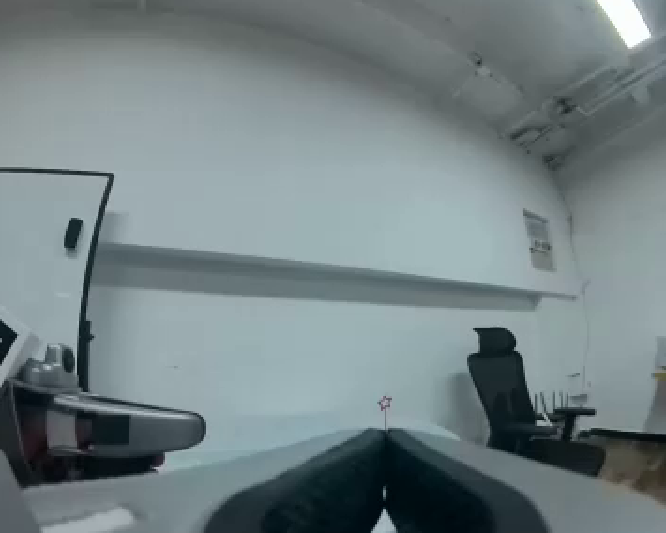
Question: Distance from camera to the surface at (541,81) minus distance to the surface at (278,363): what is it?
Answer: roughly 0.42 m

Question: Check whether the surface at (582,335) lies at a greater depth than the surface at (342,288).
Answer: yep

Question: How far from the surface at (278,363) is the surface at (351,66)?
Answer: roughly 2.00 m

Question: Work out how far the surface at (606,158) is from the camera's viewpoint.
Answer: roughly 1.98 m

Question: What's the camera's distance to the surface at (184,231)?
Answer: roughly 1.22 m

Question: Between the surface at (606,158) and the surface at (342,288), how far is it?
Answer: roughly 2.98 m

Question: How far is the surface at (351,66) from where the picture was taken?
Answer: roughly 1.84 m

